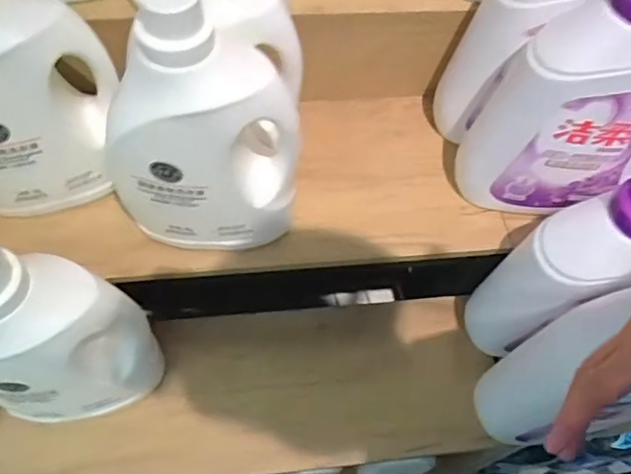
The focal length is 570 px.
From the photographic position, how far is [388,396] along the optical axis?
28.98 inches

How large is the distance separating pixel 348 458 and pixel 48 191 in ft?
1.530

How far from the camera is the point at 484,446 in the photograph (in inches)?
28.25

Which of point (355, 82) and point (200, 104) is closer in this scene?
point (200, 104)

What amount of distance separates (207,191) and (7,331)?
0.692 feet

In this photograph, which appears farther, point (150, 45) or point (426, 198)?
point (426, 198)

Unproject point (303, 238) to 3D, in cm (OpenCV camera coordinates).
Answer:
(-1.4, 0.1, 67.6)

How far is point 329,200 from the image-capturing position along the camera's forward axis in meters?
0.715

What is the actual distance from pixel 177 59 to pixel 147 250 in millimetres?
287

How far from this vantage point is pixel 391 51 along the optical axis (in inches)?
28.97

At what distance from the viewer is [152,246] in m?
0.664

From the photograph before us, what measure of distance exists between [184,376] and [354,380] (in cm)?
21.7

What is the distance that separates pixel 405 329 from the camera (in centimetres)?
77.9

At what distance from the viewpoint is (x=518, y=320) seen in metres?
0.660

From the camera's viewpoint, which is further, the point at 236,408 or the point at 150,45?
the point at 236,408

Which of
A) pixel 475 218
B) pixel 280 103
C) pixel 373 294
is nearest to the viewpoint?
pixel 280 103

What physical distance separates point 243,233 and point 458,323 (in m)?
0.334

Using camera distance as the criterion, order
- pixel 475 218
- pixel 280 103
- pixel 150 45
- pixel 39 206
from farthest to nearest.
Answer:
pixel 475 218
pixel 39 206
pixel 280 103
pixel 150 45

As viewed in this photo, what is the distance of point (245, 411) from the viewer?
0.706 meters

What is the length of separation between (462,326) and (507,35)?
380mm

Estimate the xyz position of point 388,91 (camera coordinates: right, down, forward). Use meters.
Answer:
(0.104, -0.207, 0.798)

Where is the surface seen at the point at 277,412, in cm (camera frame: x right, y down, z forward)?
(-4.7, 21.5, 70.9)

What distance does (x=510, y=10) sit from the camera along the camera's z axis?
594 millimetres
